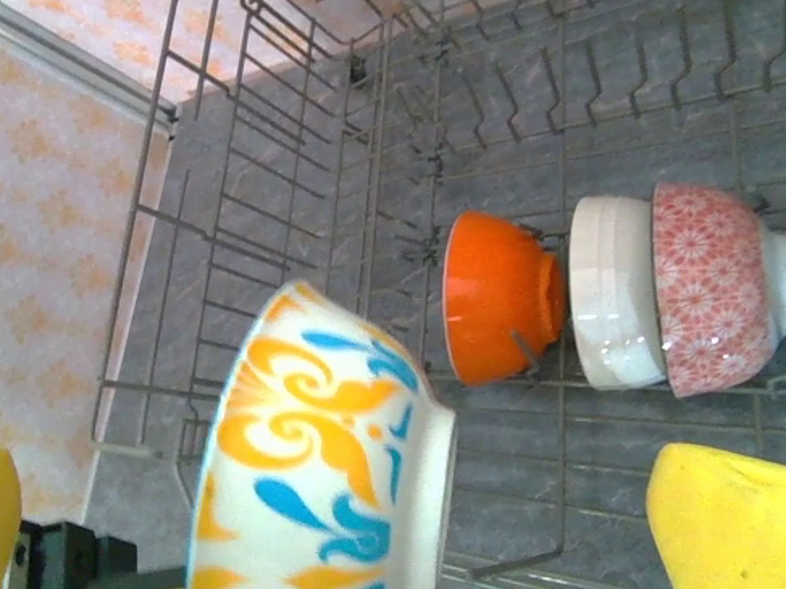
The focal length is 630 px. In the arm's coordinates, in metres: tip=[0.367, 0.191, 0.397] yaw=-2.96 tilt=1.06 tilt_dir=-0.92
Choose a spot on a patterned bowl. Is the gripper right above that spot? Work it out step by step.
Patterned bowl: at (318, 525)
Going straight down, the gripper lands at: (742, 519)
Gap right in the picture ≈ -0.046 m
Gap up in the picture ≈ -0.006 m
Picture right, in the arm's axes = (cos(yaw), sin(yaw)) = (cos(-2.96), sin(-2.96)) = (-0.984, -0.181)
Picture up, in the arm's axes = (-sin(yaw), cos(yaw)) = (0.181, -0.984)
Move = gap right * picture right + gap up * picture up = -0.046 * (-0.984, -0.181) + (-0.006) * (0.181, -0.984) = (0.044, 0.014) m
Target = tip + move = (0.367, 0.191) + (0.044, 0.014) = (0.411, 0.205) m
Distance to move = sqrt(0.044^2 + 0.014^2) = 0.046 m
Lined up (within 0.02 m)? 0.046 >= 0.02, so no
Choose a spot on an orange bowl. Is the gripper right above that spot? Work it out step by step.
Orange bowl: at (502, 283)
Going straight down, the gripper lands at: (742, 519)
Gap right in the picture ≈ -0.078 m
Gap up in the picture ≈ 0.129 m
Picture right, in the arm's axes = (cos(yaw), sin(yaw)) = (cos(-2.96), sin(-2.96)) = (-0.984, -0.181)
Picture up, in the arm's axes = (-sin(yaw), cos(yaw)) = (0.181, -0.984)
Move = gap right * picture right + gap up * picture up = -0.078 * (-0.984, -0.181) + 0.129 * (0.181, -0.984) = (0.100, -0.113) m
Target = tip + move = (0.367, 0.191) + (0.100, -0.113) = (0.467, 0.078) m
Distance to move = sqrt(0.100^2 + (-0.113)^2) = 0.151 m
Lined up (within 0.02 m)? 0.151 >= 0.02, so no
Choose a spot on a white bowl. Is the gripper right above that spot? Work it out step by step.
White bowl: at (609, 244)
Going straight down, the gripper lands at: (742, 519)
Gap right in the picture ≈ -0.011 m
Gap up in the picture ≈ 0.129 m
Picture right, in the arm's axes = (cos(yaw), sin(yaw)) = (cos(-2.96), sin(-2.96)) = (-0.984, -0.181)
Picture up, in the arm's axes = (-sin(yaw), cos(yaw)) = (0.181, -0.984)
Move = gap right * picture right + gap up * picture up = -0.011 * (-0.984, -0.181) + 0.129 * (0.181, -0.984) = (0.034, -0.125) m
Target = tip + move = (0.367, 0.191) + (0.034, -0.125) = (0.401, 0.066) m
Distance to move = sqrt(0.034^2 + (-0.125)^2) = 0.130 m
Lined up (within 0.02 m)? 0.130 >= 0.02, so no
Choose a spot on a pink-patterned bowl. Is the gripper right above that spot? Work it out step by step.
Pink-patterned bowl: at (728, 276)
Going straight down, the gripper lands at: (742, 519)
Gap right in the picture ≈ 0.037 m (measured in the arm's xy plane; from this camera angle, the point appears left of the landing spot)
Gap up in the picture ≈ 0.099 m
Picture right, in the arm's axes = (cos(yaw), sin(yaw)) = (cos(-2.96), sin(-2.96)) = (-0.984, -0.181)
Picture up, in the arm's axes = (-sin(yaw), cos(yaw)) = (0.181, -0.984)
Move = gap right * picture right + gap up * picture up = 0.037 * (-0.984, -0.181) + 0.099 * (0.181, -0.984) = (-0.018, -0.104) m
Target = tip + move = (0.367, 0.191) + (-0.018, -0.104) = (0.349, 0.087) m
Distance to move = sqrt((-0.018)^2 + (-0.104)^2) = 0.106 m
Lined up (within 0.02 m)? 0.106 >= 0.02, so no
